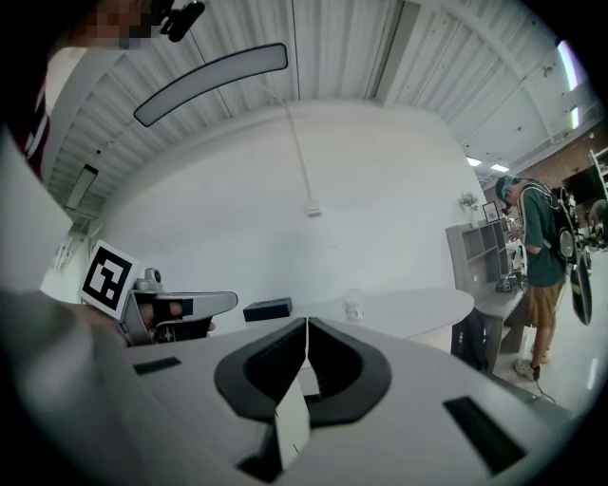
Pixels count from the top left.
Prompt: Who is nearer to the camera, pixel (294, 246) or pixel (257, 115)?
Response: Pixel (294, 246)

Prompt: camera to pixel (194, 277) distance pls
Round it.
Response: 87 cm

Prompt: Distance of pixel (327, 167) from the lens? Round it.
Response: 92 cm

